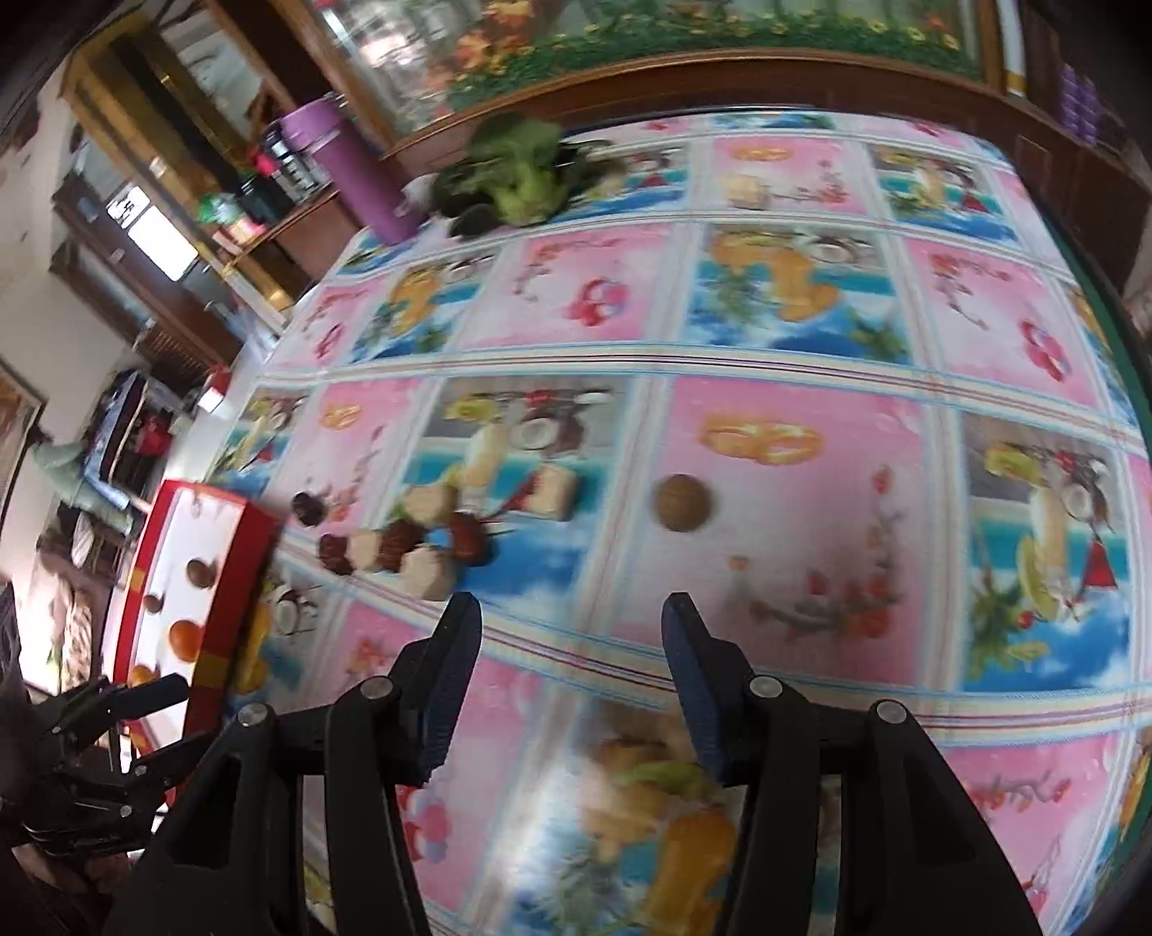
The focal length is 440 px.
The physical width of the brown round fruit at (682, 502) comes out to 2.3 centimeters.
The brown round fruit at (682, 502) has a depth from the camera of 16.3 centimeters.
